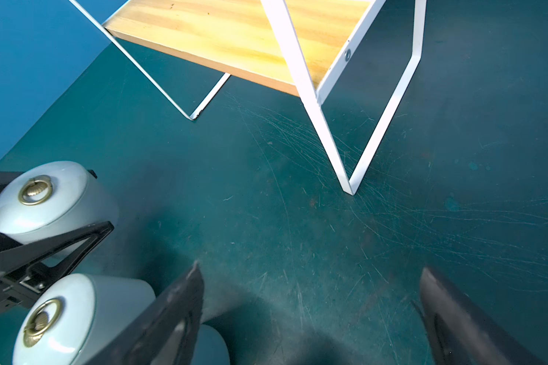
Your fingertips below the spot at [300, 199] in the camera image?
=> yes
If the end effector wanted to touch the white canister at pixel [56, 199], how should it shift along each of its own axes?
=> left 0.23 m, down 0.06 m and forward 0.12 m
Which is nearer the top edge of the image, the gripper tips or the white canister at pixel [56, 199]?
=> the white canister at pixel [56, 199]
